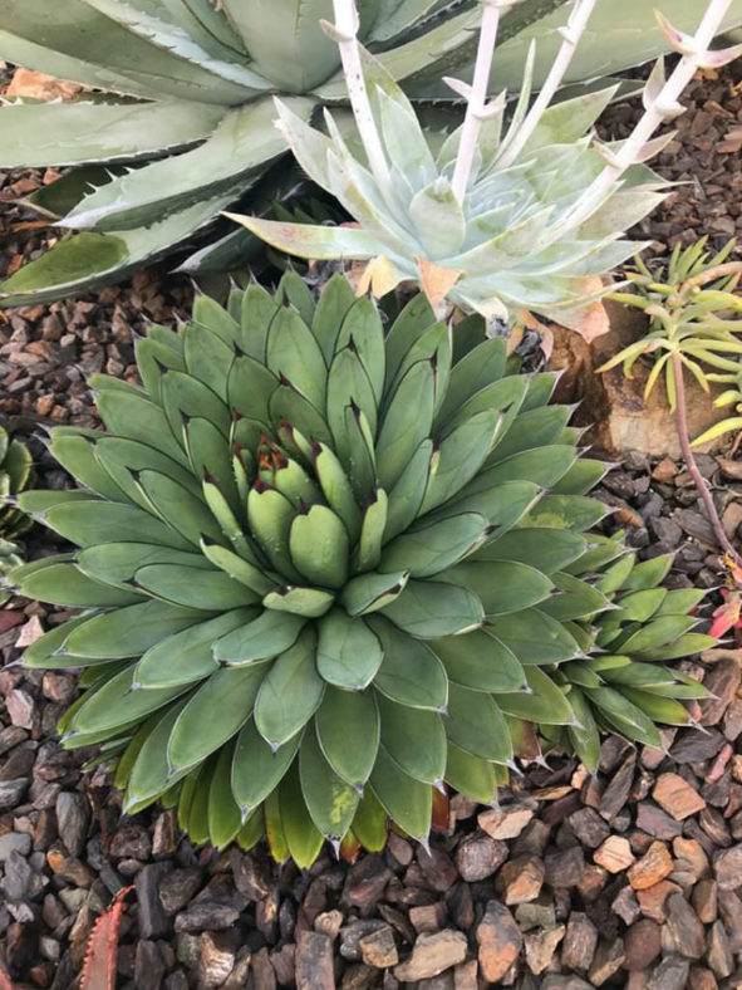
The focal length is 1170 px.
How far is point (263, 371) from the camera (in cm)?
66.2
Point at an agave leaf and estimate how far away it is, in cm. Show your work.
Location: (187, 172)
Opposite edges: (64, 225), (310, 107)
Apparent size = √((310 - 64)² + (225 - 107)²) = 273 px
Physical size ≈ 18.8 cm
Distance = focal length × physical size / apparent size = 1170 × 18.8 / 273 = 80.6 cm
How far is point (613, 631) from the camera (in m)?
0.713
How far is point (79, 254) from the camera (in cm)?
83.4
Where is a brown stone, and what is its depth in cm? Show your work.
Location: (623, 391)
Opposite edges: (553, 328), (704, 449)
Apparent size = √((704 - 553)² + (449 - 328)²) = 193 px
Physical size ≈ 14.0 cm
Distance = focal length × physical size / apparent size = 1170 × 14.0 / 193 = 84.9 cm
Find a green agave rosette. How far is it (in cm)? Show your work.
Location: (335, 572)
Opposite edges: (24, 506), (692, 622)
Apparent size = √((692 - 24)² + (622 - 506)²) = 678 px
Physical size ≈ 37.1 cm
Distance = focal length × physical size / apparent size = 1170 × 37.1 / 678 = 64.0 cm
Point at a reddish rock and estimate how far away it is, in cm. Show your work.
Location: (497, 941)
Opposite edges: (495, 981), (499, 901)
Apparent size = √((499 - 495)² + (981 - 901)²) = 80 px
Physical size ≈ 4.5 cm
Distance = focal length × physical size / apparent size = 1170 × 4.5 / 80 = 65.8 cm
